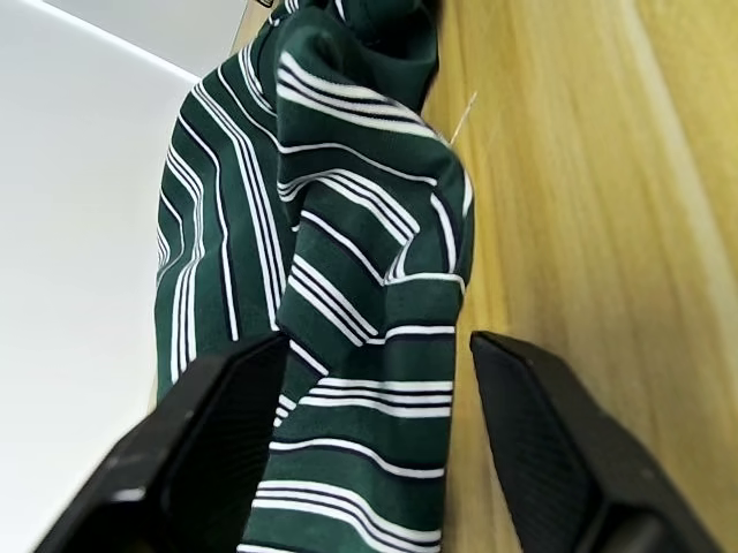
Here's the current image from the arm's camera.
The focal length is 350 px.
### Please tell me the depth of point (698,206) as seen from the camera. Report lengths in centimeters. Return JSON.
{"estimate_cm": 8.8}

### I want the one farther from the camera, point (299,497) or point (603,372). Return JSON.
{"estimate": "point (299,497)"}

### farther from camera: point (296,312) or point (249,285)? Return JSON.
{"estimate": "point (249,285)"}

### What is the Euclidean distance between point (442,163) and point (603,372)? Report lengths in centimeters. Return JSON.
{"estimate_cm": 9.9}

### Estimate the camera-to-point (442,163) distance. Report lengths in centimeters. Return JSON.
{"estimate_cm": 14.7}

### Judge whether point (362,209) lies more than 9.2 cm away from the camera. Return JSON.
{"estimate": true}

